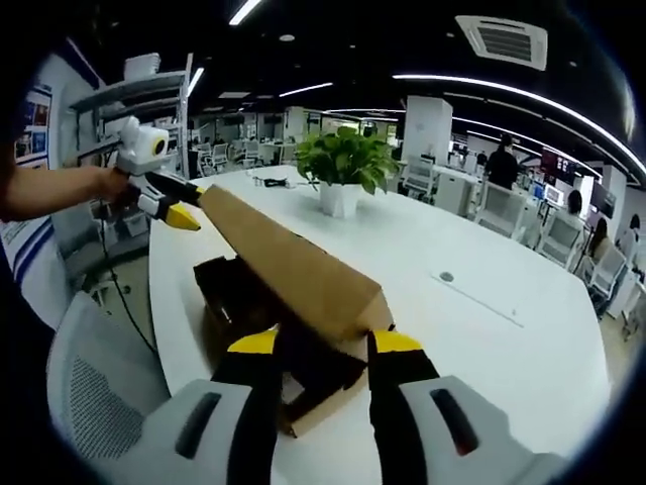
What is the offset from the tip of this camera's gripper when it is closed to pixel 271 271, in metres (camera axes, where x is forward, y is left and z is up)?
(0.008, 0.046, 0.035)

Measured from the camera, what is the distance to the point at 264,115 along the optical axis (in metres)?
5.884

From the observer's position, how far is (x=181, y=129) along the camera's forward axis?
1.507 metres

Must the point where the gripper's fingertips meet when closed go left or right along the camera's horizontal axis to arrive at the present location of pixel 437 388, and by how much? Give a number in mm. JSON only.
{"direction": "right", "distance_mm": 29}

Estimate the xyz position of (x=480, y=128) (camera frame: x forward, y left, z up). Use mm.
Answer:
(4395, -4659, 3298)

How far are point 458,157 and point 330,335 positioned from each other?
5929 mm

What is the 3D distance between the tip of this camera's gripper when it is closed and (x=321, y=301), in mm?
27

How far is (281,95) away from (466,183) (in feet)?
19.057

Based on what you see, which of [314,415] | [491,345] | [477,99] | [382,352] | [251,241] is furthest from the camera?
[477,99]

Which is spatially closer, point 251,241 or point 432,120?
point 251,241

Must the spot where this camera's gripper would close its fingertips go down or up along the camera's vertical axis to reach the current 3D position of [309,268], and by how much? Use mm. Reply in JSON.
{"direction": "up", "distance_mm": 37}

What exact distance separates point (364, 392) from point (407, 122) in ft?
19.932

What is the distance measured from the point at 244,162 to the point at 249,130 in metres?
1.504

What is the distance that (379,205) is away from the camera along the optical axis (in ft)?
3.049

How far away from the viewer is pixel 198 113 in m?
5.009

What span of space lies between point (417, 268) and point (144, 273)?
2189mm

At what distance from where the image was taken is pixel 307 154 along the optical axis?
691 mm

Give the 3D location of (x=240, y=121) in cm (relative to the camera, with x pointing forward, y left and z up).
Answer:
(573.1, 267.8, 380.3)

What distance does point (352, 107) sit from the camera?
564.7cm

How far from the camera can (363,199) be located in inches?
38.90

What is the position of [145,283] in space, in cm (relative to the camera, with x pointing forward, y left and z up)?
(136.6, 157.4, -38.4)

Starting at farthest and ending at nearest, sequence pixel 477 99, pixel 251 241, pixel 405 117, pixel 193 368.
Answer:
pixel 405 117
pixel 477 99
pixel 193 368
pixel 251 241

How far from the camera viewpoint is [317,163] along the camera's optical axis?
2.292 feet

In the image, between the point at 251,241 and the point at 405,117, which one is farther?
the point at 405,117

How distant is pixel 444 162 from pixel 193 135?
23.903ft

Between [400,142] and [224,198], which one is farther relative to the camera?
[400,142]

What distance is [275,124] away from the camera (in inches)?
243.42
